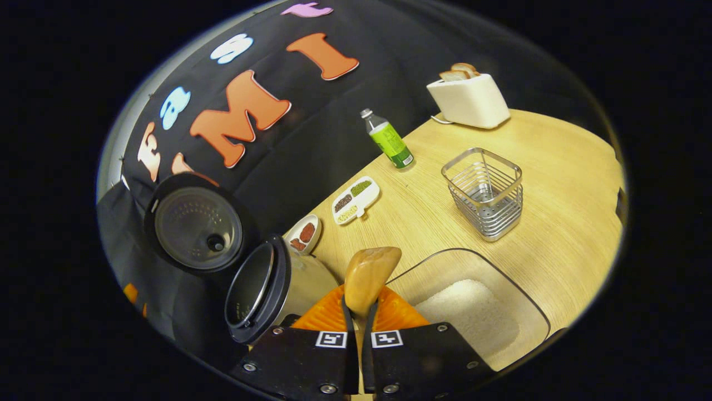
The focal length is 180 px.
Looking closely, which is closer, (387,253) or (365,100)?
(387,253)

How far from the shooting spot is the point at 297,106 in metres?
0.521

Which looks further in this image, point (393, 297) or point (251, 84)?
point (251, 84)

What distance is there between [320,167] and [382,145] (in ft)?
1.066

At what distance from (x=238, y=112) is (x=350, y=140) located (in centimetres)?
46.0

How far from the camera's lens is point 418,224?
0.347m

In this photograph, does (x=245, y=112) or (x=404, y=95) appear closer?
(x=245, y=112)

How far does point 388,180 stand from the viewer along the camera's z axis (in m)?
0.534

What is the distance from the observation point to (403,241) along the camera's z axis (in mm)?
338

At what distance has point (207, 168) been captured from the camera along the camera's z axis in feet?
1.787

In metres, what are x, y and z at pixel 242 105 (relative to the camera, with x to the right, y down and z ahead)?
(-0.418, -0.410, 0.455)

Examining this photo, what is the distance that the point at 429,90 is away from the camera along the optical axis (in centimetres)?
40.7

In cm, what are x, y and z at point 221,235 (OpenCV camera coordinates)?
(-29.1, 7.6, 29.6)

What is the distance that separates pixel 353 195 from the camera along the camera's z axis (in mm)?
571

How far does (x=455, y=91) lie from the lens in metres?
0.304

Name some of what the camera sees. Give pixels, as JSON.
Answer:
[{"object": "square wire chopstick holder", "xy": [484, 192]}, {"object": "light wooden table", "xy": [556, 183]}, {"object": "open rice cooker", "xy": [267, 289]}]

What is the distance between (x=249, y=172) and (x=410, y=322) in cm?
74.7

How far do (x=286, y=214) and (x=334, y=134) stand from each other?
1.493ft
